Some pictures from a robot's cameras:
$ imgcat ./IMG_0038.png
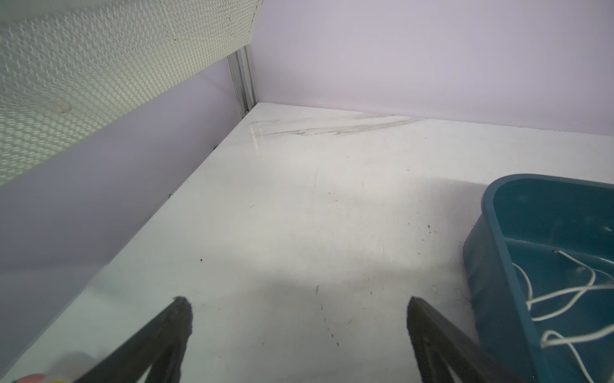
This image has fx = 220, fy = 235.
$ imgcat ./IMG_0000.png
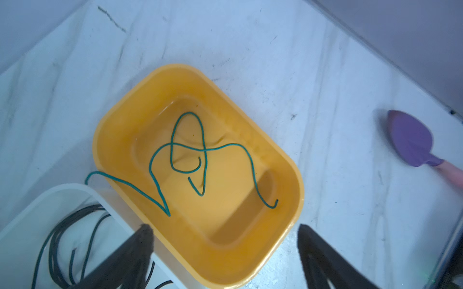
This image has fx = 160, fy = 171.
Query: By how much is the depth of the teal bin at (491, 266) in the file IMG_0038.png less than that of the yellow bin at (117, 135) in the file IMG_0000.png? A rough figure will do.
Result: 3in
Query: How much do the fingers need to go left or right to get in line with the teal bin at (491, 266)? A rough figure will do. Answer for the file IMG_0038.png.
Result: right by 5in
